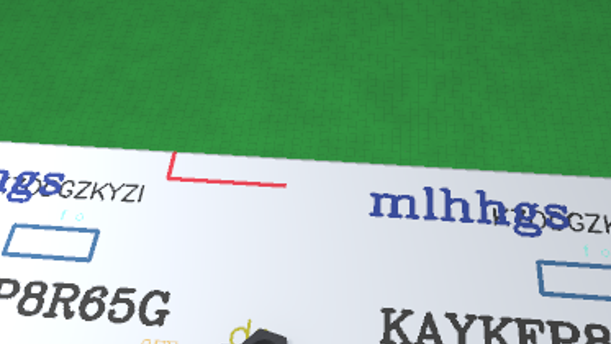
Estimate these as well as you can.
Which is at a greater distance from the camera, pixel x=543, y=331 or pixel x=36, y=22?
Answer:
pixel x=36, y=22
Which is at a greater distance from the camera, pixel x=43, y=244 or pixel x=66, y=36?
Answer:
pixel x=66, y=36
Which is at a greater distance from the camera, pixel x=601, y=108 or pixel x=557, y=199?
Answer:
pixel x=601, y=108
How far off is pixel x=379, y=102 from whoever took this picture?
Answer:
approx. 1215 mm
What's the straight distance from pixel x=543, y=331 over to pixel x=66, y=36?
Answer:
approx. 1325 mm
